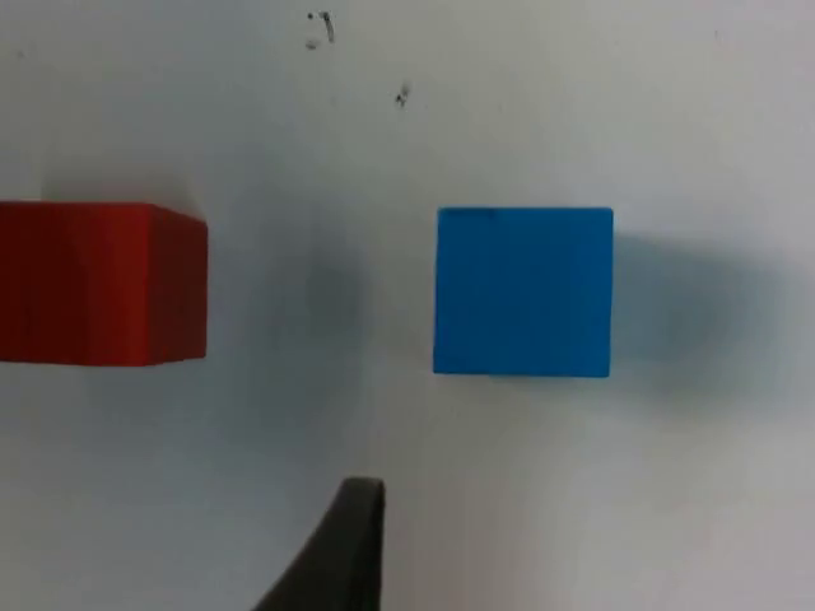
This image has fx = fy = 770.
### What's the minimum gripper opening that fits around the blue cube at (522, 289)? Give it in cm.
5 centimetres

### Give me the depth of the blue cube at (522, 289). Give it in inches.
9 inches

